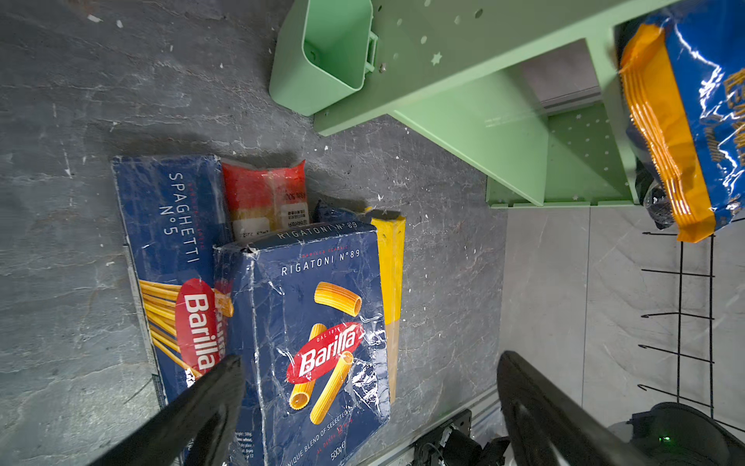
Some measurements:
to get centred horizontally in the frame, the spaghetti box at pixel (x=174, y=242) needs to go right.
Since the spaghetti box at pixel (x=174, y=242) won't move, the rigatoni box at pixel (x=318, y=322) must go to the left in the image to meet it.
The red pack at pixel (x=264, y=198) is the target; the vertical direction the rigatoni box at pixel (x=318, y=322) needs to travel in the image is up.
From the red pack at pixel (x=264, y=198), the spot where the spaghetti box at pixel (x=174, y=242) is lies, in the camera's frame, 0.05 m left, 0.04 m down and 0.05 m back.
